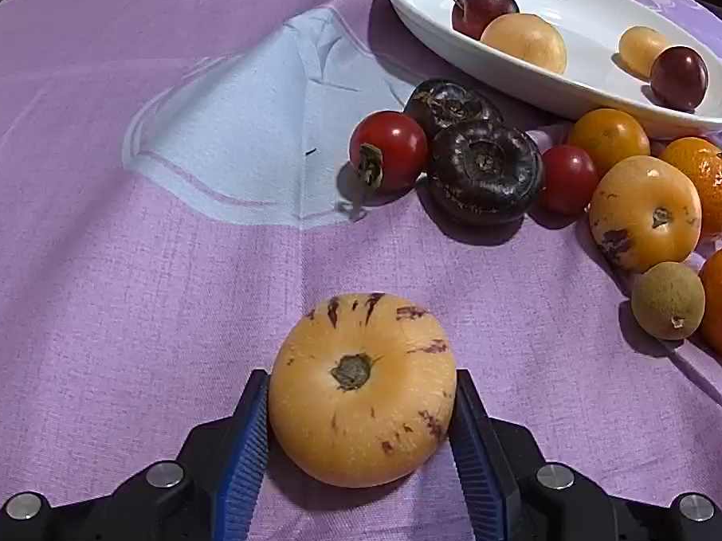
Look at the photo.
1. Find a striped yellow fruit. Give the pixel, then the depth in centimetres.
(363, 388), 10.2 cm
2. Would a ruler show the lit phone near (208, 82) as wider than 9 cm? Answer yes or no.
not in view
